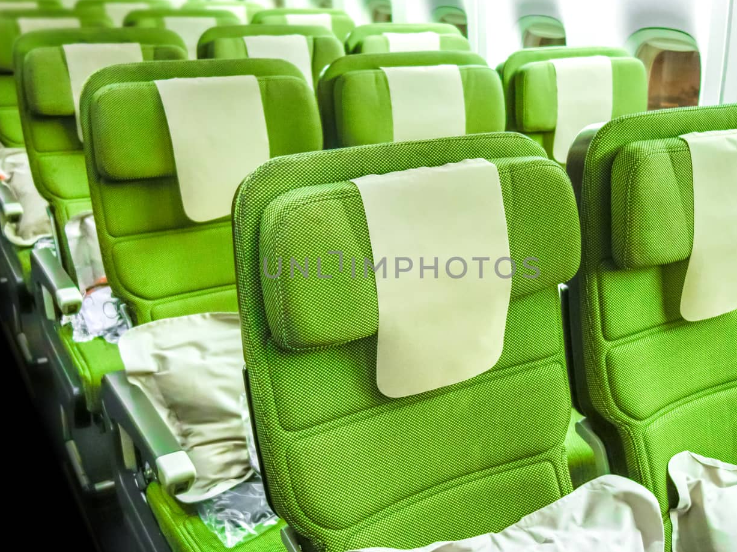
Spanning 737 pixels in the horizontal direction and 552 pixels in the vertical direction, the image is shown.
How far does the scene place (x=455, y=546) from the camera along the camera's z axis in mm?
1173

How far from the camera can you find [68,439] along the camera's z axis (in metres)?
2.55

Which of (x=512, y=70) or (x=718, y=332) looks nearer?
(x=718, y=332)

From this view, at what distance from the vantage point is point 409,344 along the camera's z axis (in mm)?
1130

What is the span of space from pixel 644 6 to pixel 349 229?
9.25ft

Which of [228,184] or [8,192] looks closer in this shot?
[228,184]

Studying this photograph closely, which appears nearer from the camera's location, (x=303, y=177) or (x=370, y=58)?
(x=303, y=177)

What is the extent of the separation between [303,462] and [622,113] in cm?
213

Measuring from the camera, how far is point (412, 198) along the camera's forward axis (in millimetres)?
1108

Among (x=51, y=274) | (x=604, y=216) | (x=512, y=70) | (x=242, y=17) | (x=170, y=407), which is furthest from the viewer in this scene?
(x=242, y=17)

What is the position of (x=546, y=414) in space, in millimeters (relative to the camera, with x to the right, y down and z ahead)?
(323, 252, 1357)

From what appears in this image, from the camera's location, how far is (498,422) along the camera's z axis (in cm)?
131

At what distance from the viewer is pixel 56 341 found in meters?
2.40

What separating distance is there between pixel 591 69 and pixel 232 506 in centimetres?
189

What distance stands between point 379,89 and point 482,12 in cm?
263

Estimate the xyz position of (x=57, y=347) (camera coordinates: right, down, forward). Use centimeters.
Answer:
(-96, 22, 239)

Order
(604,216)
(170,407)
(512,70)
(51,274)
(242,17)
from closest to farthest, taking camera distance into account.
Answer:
(604,216), (170,407), (51,274), (512,70), (242,17)

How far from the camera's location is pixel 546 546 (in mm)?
1169

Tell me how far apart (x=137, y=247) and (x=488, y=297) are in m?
1.09

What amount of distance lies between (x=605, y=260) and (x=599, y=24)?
2623 millimetres

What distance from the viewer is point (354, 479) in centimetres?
118

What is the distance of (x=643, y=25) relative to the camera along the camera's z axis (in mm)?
3370

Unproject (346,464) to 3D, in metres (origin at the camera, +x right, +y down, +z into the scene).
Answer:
(-0.03, 0.29, 1.17)
